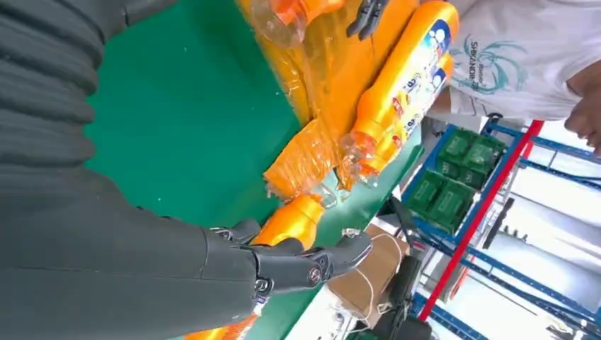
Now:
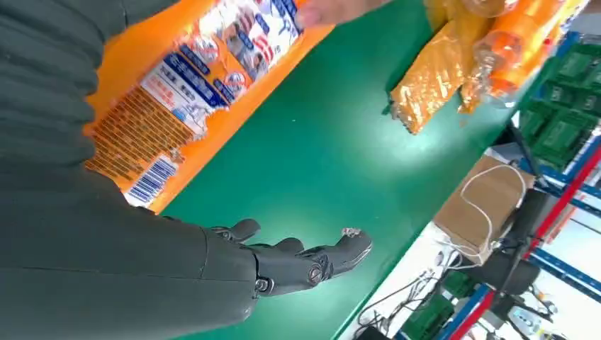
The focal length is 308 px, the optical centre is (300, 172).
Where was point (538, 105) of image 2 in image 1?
[433, 177]
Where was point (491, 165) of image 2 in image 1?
[376, 233]
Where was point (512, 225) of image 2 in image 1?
[391, 290]
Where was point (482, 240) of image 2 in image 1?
[367, 304]
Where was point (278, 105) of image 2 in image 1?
[140, 186]
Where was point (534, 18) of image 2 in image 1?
[380, 123]
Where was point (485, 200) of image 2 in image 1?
[370, 265]
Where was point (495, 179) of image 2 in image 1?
[380, 246]
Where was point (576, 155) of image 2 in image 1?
[462, 220]
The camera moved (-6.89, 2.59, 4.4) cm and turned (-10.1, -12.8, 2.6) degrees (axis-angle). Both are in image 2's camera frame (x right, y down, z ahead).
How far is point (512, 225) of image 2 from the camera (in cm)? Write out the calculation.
Same point in image 1: (391, 290)
Lens distortion: small
Without the rotation = (391, 290) rotated by (10.1, 12.8, -2.6) degrees = (470, 233)
Disparity in x = 470 - 512 = -42 px
Pixels from centre = 470 - 300 = 170 px
Depth = (focal length * move right - pixels from centre * move ahead) / disparity = (308 * (-6.89) - 170 * 4.4) / (-42) = (-2122.12 - 748) / (-42) = -2870.12 / (-42) = 68.3 cm
